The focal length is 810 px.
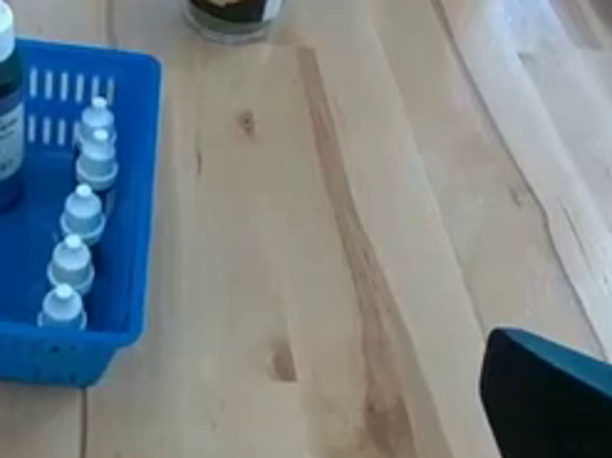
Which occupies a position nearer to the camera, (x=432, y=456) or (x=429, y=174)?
(x=432, y=456)

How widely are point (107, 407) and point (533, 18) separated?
397 mm

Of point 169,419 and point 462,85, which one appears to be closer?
point 169,419

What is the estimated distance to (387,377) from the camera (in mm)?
348

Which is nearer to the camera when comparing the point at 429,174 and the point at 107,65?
the point at 107,65

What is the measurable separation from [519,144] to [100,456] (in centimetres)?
29.3

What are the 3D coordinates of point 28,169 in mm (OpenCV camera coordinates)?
(-131, -28, 366)

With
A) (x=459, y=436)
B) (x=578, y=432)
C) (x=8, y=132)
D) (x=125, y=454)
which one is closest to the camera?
(x=578, y=432)

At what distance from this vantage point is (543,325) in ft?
1.277

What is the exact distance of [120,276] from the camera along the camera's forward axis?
0.295m

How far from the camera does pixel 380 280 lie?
382 millimetres

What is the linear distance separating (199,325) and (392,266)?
0.330 ft

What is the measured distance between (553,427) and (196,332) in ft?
0.823

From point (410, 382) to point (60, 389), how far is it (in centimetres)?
14.5

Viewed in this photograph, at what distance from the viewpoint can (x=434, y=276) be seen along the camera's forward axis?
1.289ft

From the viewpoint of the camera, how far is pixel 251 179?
40.4 cm

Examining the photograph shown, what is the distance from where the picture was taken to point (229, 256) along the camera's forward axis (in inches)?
14.50

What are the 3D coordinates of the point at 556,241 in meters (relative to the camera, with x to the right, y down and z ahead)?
(0.121, 0.007, 0.429)

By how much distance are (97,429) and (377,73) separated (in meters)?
0.278

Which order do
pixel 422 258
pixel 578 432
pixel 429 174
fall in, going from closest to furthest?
1. pixel 578 432
2. pixel 422 258
3. pixel 429 174

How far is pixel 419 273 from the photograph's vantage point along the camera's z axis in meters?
0.391

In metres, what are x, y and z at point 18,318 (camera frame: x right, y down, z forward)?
(-0.117, 0.037, 0.316)

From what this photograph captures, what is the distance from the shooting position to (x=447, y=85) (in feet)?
1.619
